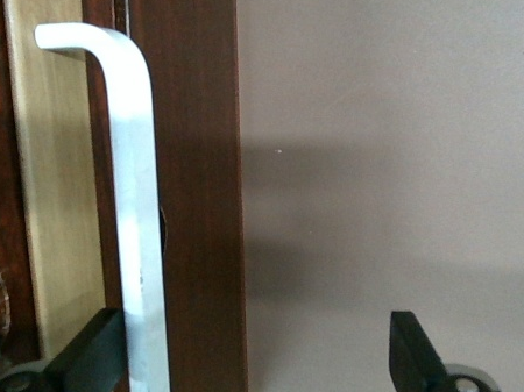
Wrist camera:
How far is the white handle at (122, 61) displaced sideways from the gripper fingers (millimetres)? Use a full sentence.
In the left-right direction, the white handle at (122, 61) is displaced from the claw by 36 mm left.
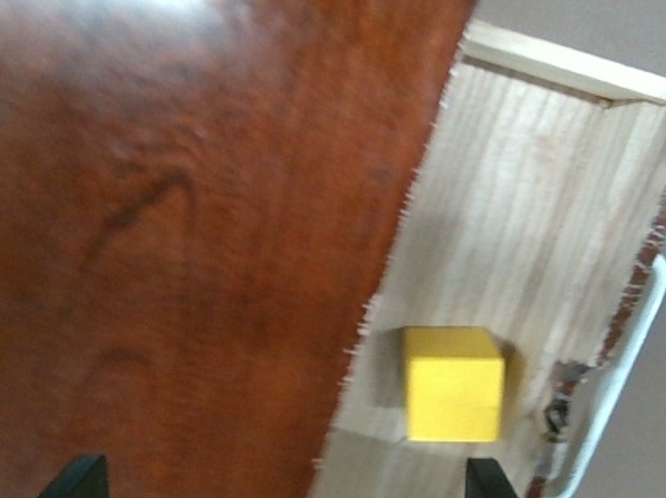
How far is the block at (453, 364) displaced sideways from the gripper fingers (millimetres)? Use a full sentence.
In the left-right direction, the block at (453, 364) is displaced from the claw by 78 mm right.
